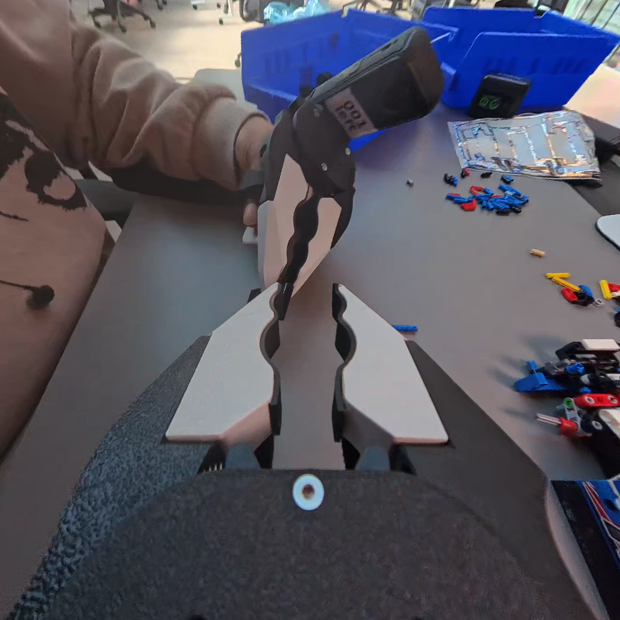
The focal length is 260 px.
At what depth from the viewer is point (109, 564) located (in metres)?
0.041

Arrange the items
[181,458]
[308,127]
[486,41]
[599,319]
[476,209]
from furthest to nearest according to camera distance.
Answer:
[486,41] > [476,209] > [599,319] > [308,127] > [181,458]

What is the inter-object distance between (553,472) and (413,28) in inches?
11.32

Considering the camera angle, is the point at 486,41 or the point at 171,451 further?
the point at 486,41

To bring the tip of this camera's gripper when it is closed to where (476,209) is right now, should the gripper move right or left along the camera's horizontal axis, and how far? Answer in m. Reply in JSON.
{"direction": "right", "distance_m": 0.209}

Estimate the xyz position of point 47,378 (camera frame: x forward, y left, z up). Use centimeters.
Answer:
(19.4, 19.6, -5.1)

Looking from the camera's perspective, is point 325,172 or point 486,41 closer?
point 325,172

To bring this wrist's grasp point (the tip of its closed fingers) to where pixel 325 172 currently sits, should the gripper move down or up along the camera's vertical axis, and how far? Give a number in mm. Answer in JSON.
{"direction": "up", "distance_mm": 95}

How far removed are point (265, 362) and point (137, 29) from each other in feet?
16.306

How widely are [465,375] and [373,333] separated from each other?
15.5 cm

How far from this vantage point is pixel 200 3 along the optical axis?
378.3cm

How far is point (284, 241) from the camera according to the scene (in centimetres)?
17.9

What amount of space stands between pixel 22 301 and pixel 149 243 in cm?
11.1

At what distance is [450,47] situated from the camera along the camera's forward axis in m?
0.578

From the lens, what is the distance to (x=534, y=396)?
0.653ft

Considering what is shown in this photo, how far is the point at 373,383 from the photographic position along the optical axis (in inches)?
3.02

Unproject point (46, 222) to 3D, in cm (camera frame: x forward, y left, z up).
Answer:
(21.4, 21.7, 7.3)

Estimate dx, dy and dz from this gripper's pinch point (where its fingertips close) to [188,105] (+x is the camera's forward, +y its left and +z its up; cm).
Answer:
(10.2, 11.9, 18.7)

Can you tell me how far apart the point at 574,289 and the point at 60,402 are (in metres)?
0.449

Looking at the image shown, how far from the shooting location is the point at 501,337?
226 millimetres

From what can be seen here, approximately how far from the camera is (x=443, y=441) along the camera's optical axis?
62mm

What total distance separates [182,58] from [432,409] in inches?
152.63

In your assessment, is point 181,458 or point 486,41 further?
point 486,41

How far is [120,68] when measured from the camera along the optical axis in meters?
0.263

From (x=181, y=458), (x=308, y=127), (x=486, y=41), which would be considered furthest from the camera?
(x=486, y=41)

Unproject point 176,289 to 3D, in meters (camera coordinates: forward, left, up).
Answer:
(0.240, 0.123, 0.019)

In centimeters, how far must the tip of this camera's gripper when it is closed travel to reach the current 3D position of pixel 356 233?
16.7
